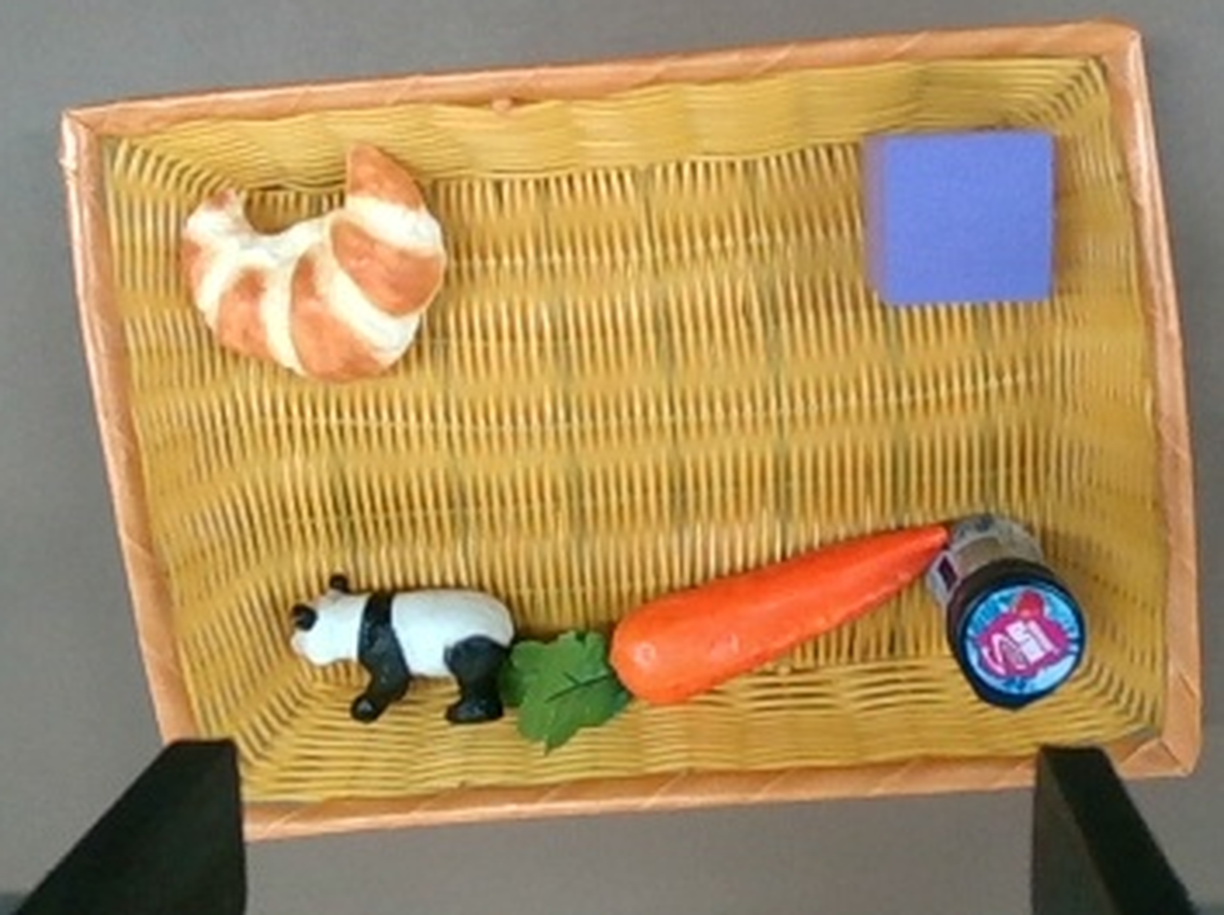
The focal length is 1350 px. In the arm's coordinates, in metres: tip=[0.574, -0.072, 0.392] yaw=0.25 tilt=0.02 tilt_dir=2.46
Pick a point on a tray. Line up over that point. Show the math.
Tray: pixel (660, 389)
Spot straight below the gripper: (708, 396)
Gap right in the image ≈ -0.020 m
Gap up in the image ≈ 0.003 m
Image right, in the arm's axes = (cos(yaw), sin(yaw)) = (cos(0.25), sin(0.25)) = (0.969, 0.247)
Image up, in the arm's axes = (-sin(yaw), cos(yaw)) = (-0.247, 0.969)
Move = gap right · image right + gap up · image up = -0.020 · (0.969, 0.247) + 0.003 · (-0.247, 0.969) = (-0.020, -0.002) m
Target = tip + move = (0.574, -0.072) + (-0.020, -0.002) = (0.554, -0.074) m
Distance to move = √((-0.020)² + (-0.002)²) = 0.02010 m
Lined up already (within 0.02 m)? 0.02010 ≥ 0.02, so no
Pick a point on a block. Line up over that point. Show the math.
Block: pixel (962, 223)
Spot straight below the gripper: (708, 396)
Gap right in the image ≈ 0.094 m
Gap up in the image ≈ 0.069 m
Image right, in the arm's axes = (cos(yaw), sin(yaw)) = (cos(0.25), sin(0.25)) = (0.969, 0.247)
Image up, in the arm's axes = (-sin(yaw), cos(yaw)) = (-0.247, 0.969)
Move = gap right · image right + gap up · image up = 0.094 · (0.969, 0.247) + 0.069 · (-0.247, 0.969) = (0.074, 0.090) m
Target = tip + move = (0.574, -0.072) + (0.074, 0.090) = (0.648, 0.018) m
Distance to move = √(0.074² + 0.090²) = 0.117 m
Lined up already (within 0.02 m)? 0.117 ≥ 0.02, so no
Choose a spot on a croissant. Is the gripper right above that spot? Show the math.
Croissant: pixel (320, 299)
Spot straight below the gripper: (708, 396)
Gap right in the image ≈ -0.143 m
Gap up in the image ≈ 0.046 m
Image right, in the arm's axes = (cos(yaw), sin(yaw)) = (cos(0.25), sin(0.25)) = (0.969, 0.247)
Image up, in the arm's axes = (-sin(yaw), cos(yaw)) = (-0.247, 0.969)
Move = gap right · image right + gap up · image up = -0.143 · (0.969, 0.247) + 0.046 · (-0.247, 0.969) = (-0.150, 0.009) m
Target = tip + move = (0.574, -0.072) + (-0.150, 0.009) = (0.424, -0.063) m
Distance to move = √((-0.150)² + 0.009²) = 0.150 m
Lined up (within 0.02 m)? 0.150 ≥ 0.02, so no
